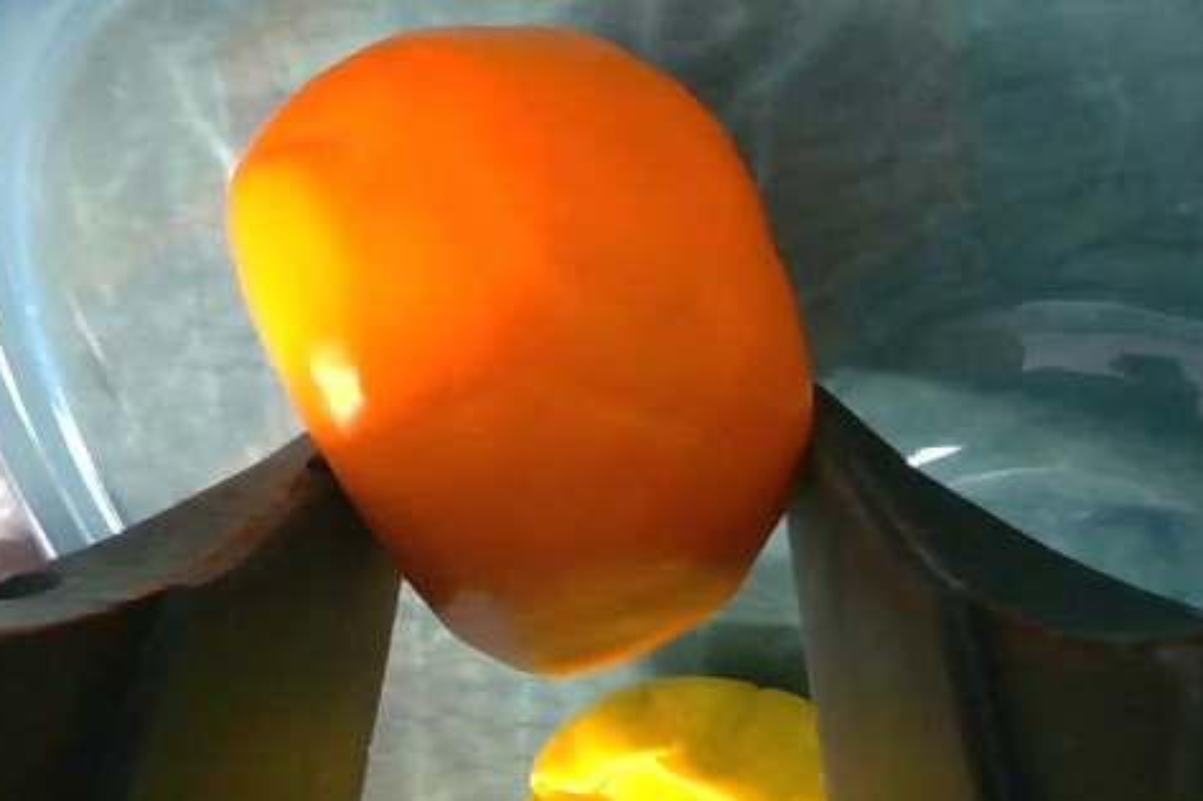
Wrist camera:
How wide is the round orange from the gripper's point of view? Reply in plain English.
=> Around 0.055 meters across.
